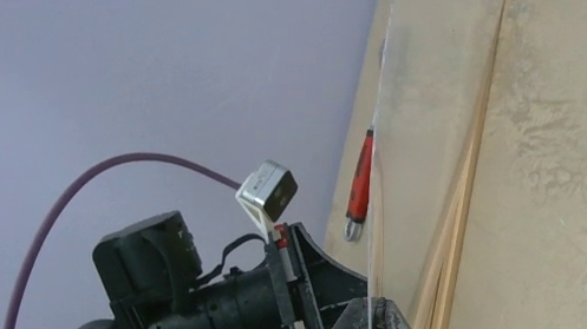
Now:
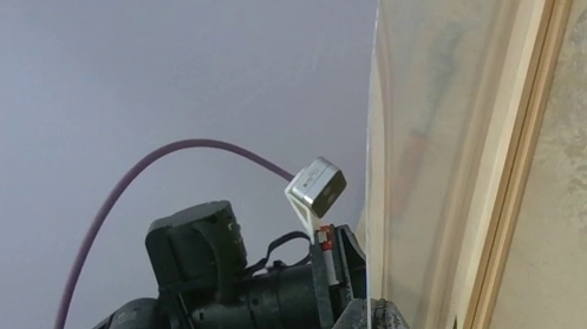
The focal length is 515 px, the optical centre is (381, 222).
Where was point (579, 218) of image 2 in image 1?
[529, 178]
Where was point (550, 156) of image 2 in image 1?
[499, 126]
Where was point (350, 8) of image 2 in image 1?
[301, 22]
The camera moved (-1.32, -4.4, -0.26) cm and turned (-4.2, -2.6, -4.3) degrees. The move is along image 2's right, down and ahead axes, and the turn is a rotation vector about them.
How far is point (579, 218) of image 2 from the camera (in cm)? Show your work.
In image 1: (529, 178)
Lens distortion: small
With the camera's turn undone = (529, 178) rotated by (4.2, 2.6, 4.3) degrees = (560, 151)
Disparity in y = 151 - 218 = -67 px
Pixels from centre = 151 - 222 = -71 px
Depth = (focal length · move down - pixels from centre · move ahead) / disparity = (515 · (-4.4) - (-71) · (-0.26)) / (-67) = (-2266 - 18.46) / (-67) = -2284.46 / (-67) = 34.1 cm
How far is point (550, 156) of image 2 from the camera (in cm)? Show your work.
In image 1: (499, 126)
Lens distortion: small
With the camera's turn undone = (499, 126) rotated by (4.2, 2.6, 4.3) degrees = (535, 95)
Disparity in y = 95 - 156 = -61 px
Pixels from centre = 95 - 222 = -127 px
Depth = (focal length · move down - pixels from centre · move ahead) / disparity = (515 · (-4.4) - (-127) · (-0.26)) / (-61) = (-2266 - 33.02) / (-61) = -2299.02 / (-61) = 37.7 cm
